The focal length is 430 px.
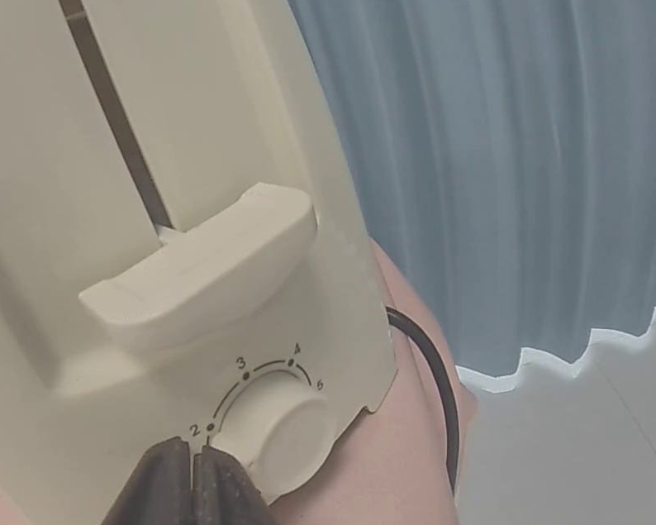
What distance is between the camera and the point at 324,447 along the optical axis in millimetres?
110

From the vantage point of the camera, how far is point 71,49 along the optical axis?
0.209 feet

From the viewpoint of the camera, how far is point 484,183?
84.0 cm

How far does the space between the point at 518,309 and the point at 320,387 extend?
3.243 ft

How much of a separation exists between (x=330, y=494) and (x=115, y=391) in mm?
82

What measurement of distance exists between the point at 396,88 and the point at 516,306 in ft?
1.881

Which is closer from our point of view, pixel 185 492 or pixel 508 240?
pixel 185 492

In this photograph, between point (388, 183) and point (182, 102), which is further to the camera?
point (388, 183)

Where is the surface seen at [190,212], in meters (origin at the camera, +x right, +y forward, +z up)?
(-0.029, 0.089, 0.011)

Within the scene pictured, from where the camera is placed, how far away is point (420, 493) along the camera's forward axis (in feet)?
0.411

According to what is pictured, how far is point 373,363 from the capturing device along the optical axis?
5.78 inches

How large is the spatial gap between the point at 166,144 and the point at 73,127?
0.067 ft

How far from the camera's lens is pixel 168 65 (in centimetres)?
7.9

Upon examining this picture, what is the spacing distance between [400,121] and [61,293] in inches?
29.08

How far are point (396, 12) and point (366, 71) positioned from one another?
11.1 cm

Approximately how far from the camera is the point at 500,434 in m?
0.976

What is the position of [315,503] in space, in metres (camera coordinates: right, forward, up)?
(-0.001, 0.126, -0.074)

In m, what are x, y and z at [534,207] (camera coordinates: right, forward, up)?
(0.435, 0.895, 0.107)

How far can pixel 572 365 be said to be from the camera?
42.15 inches

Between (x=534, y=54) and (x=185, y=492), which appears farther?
(x=534, y=54)

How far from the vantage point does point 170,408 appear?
8.7 centimetres

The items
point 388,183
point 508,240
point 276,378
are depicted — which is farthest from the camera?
point 508,240

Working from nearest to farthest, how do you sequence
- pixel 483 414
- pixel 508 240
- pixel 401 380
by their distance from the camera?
1. pixel 401 380
2. pixel 508 240
3. pixel 483 414
